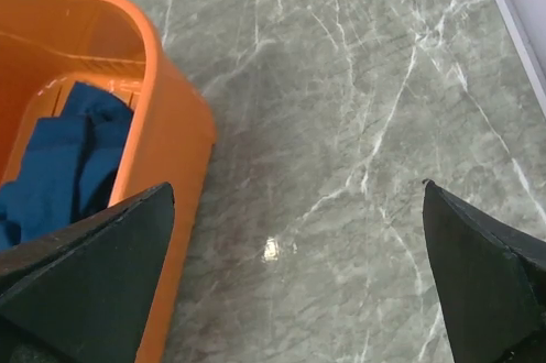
Camera view: the blue cloth near (62, 187) left or right of the gripper?
left
How far does the hand need to go straight ahead to be even with the blue cloth near (62, 187)? In m, please. Roughly is fine. Digits only.
0.12
